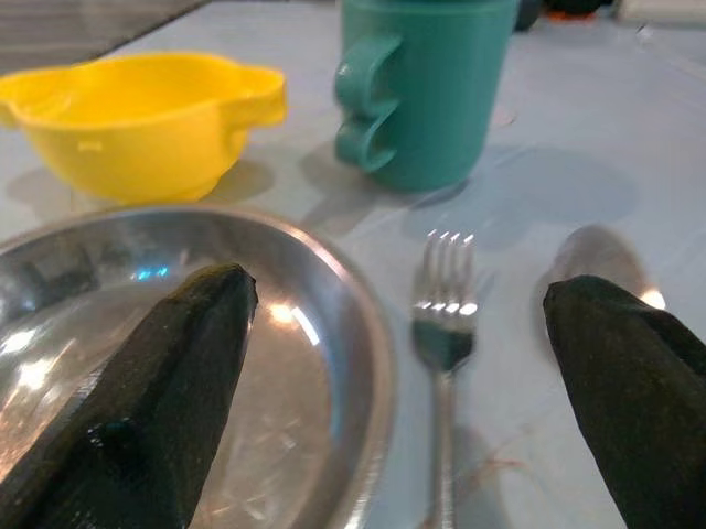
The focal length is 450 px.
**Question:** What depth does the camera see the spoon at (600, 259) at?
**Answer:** 17.1 centimeters

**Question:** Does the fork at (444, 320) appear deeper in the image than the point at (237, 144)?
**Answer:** No

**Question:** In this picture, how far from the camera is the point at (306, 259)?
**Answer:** 16.4 centimeters

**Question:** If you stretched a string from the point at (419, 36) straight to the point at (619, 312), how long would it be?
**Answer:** 13.3 centimeters

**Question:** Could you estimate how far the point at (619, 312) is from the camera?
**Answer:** 7.8 centimeters

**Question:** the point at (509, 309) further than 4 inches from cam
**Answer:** Yes

